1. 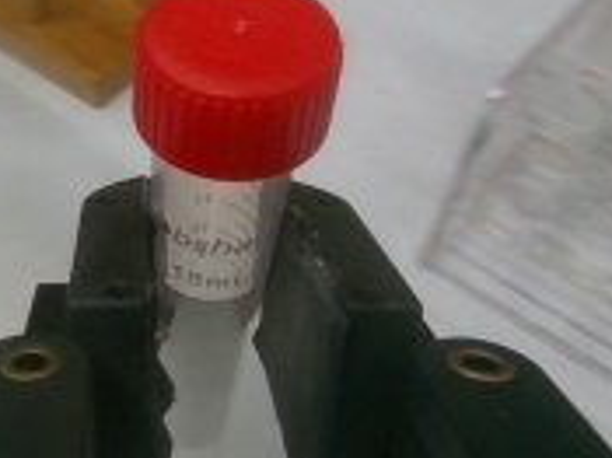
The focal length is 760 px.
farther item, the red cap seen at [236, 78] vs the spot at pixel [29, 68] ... the spot at pixel [29, 68]
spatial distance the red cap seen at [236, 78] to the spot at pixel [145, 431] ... 3.7 centimetres
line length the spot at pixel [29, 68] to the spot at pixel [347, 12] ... 13.7 centimetres
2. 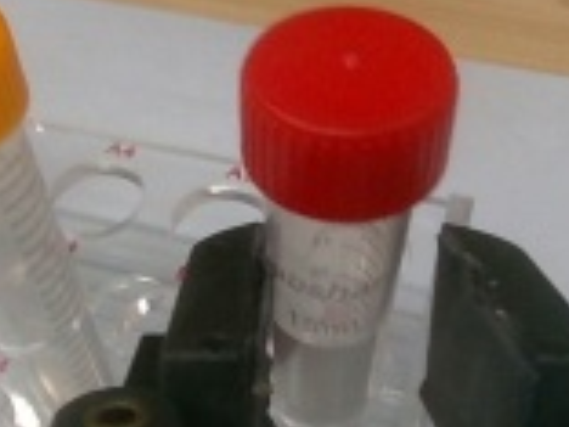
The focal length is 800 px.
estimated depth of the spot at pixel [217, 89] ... 26.9 centimetres
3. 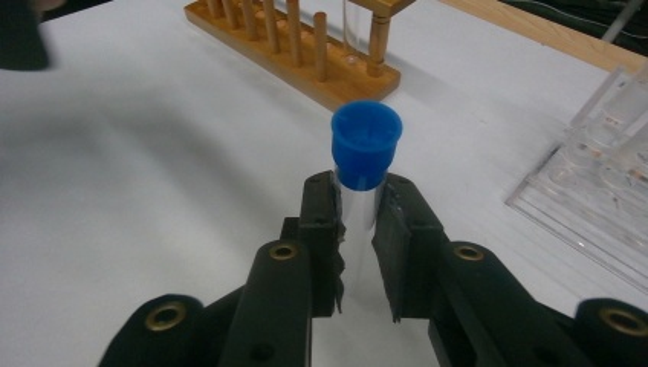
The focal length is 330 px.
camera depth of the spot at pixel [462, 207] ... 22.8 centimetres
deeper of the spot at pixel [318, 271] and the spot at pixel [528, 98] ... the spot at pixel [528, 98]
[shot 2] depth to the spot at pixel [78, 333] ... 12.5 centimetres
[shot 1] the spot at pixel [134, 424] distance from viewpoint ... 7.7 centimetres
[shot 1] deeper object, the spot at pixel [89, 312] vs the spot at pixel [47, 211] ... the spot at pixel [47, 211]
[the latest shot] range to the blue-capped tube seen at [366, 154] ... 6.9 centimetres
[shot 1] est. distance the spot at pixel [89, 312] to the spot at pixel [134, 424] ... 1.3 centimetres
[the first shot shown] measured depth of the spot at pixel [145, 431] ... 7.7 centimetres
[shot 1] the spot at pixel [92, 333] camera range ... 7.3 centimetres
